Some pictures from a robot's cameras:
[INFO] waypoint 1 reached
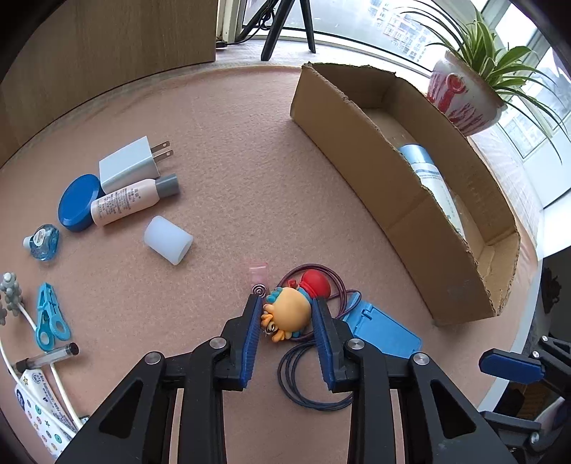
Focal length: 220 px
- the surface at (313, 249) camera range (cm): 15.1
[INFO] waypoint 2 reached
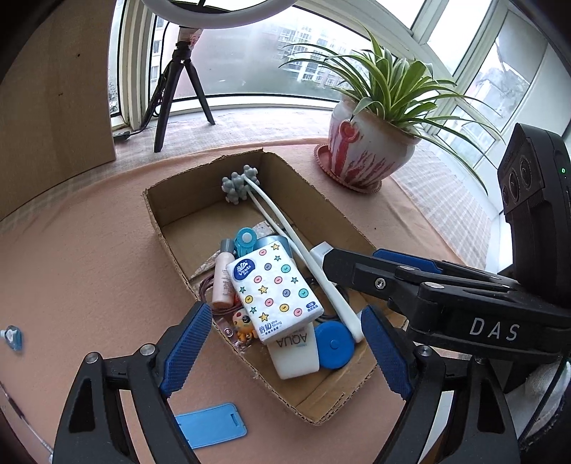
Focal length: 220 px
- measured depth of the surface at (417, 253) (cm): 34.1
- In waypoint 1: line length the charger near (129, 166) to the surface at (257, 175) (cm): 10.0
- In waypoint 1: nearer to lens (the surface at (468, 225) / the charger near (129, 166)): charger near (129, 166)
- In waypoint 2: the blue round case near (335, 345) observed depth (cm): 19.3
